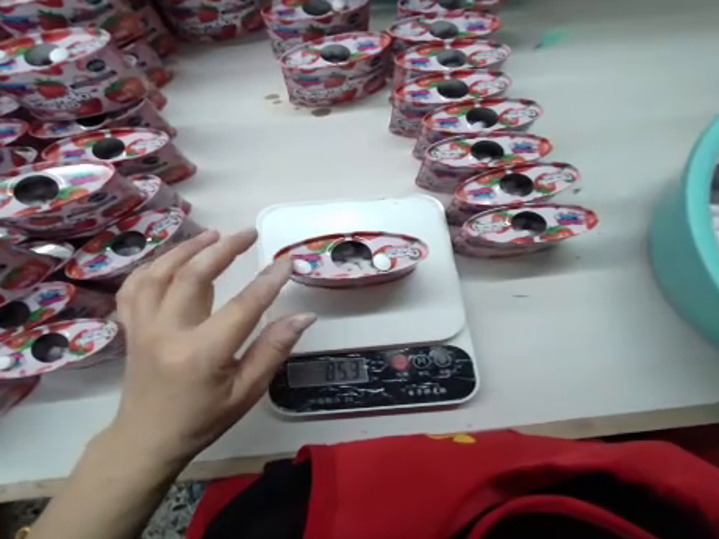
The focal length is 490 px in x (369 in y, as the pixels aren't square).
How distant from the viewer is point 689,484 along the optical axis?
0.161 m

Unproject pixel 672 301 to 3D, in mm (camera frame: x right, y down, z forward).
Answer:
(235, 30, 379)

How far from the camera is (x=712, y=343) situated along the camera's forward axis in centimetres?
37.6

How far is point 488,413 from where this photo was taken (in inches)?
14.39

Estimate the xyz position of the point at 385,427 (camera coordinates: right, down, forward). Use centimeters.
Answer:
(1.7, 14.6, 36.4)

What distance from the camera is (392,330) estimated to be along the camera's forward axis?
349 mm

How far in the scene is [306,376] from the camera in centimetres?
35.0

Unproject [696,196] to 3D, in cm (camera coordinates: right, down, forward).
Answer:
(19.8, -5.8, 28.7)

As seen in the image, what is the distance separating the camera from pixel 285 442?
36.0cm

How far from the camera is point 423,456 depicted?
253mm

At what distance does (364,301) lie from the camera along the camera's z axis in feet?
1.133

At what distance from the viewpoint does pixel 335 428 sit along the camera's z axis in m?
0.362
